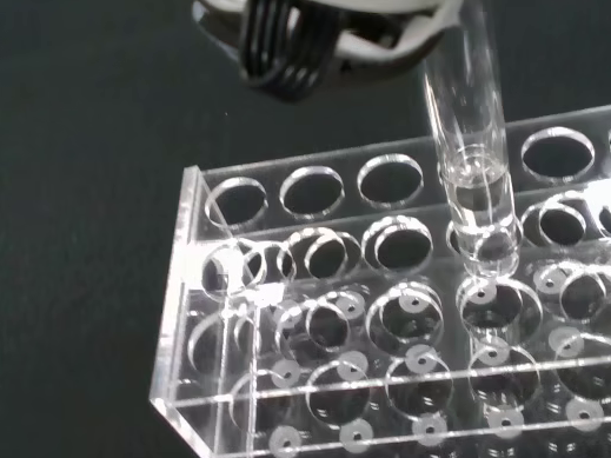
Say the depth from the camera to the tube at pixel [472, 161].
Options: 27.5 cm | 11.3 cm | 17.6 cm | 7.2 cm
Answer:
17.6 cm
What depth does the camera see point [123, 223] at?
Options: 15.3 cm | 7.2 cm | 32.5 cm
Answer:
32.5 cm
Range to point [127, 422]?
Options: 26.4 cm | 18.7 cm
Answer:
26.4 cm
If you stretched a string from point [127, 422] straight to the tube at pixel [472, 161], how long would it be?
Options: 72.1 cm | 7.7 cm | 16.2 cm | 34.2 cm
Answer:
16.2 cm
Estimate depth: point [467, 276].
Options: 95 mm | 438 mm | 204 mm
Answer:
204 mm
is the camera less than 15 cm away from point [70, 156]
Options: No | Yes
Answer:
No
